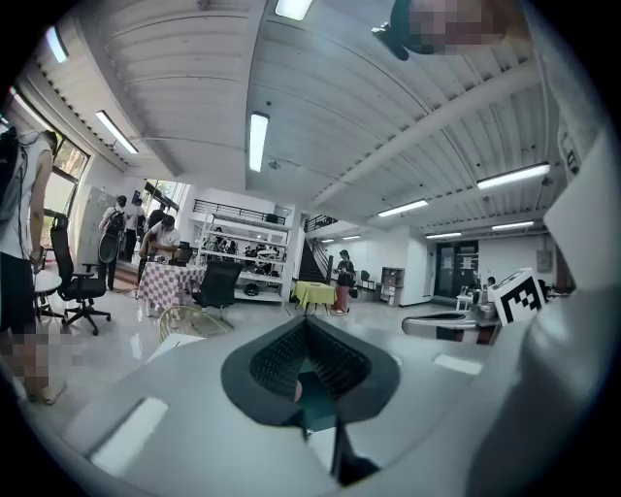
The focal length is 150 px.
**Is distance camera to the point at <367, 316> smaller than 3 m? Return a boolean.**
false

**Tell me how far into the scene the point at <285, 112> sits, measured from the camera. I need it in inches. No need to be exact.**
about 58 in

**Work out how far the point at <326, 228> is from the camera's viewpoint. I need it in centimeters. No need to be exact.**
about 616 cm

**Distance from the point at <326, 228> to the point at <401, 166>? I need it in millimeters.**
about 4179 mm

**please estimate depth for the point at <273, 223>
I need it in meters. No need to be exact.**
about 3.29 m

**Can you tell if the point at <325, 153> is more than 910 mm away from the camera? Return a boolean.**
true

